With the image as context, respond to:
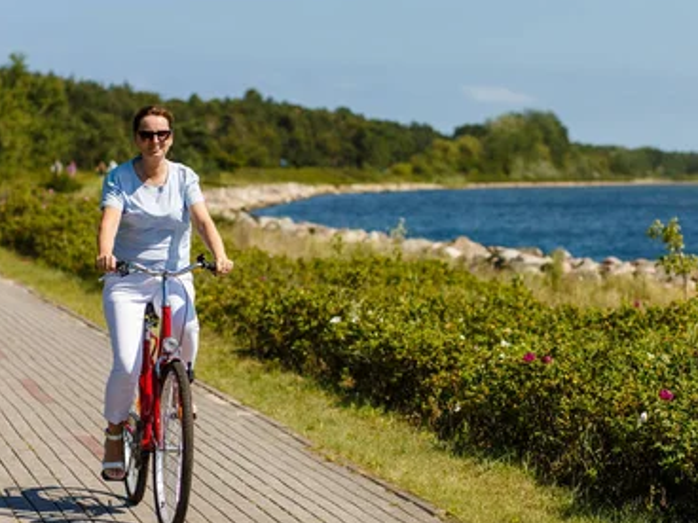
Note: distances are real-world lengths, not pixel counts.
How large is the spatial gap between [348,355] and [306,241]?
54.1 feet

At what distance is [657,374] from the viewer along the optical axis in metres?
7.91

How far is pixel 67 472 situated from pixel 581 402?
10.7ft

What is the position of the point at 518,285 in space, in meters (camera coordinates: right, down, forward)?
(1.97, 0.28, 14.15)

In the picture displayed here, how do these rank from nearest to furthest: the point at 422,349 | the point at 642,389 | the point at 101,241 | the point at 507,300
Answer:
the point at 101,241 < the point at 642,389 < the point at 422,349 < the point at 507,300

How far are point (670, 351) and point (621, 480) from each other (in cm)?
166

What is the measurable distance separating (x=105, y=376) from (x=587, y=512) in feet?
18.8

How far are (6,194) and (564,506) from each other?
25.2 m

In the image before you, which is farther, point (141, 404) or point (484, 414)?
point (484, 414)

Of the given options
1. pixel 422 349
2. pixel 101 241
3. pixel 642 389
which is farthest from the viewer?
pixel 422 349

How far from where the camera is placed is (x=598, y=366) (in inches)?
324

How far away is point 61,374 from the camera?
11368 millimetres

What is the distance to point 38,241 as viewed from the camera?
923 inches

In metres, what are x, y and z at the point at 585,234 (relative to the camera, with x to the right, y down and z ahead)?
(11.51, -1.34, 59.47)

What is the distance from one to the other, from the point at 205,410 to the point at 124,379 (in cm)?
348

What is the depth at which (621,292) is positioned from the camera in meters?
18.3

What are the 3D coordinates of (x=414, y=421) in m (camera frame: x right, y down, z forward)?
(0.51, 1.25, 9.53)

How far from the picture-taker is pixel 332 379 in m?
11.1

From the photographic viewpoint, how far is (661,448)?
6.83 metres

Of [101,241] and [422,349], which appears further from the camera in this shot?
[422,349]

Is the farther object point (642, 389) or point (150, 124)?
point (642, 389)

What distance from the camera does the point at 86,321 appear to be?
15207 millimetres

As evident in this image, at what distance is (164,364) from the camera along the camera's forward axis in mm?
6332
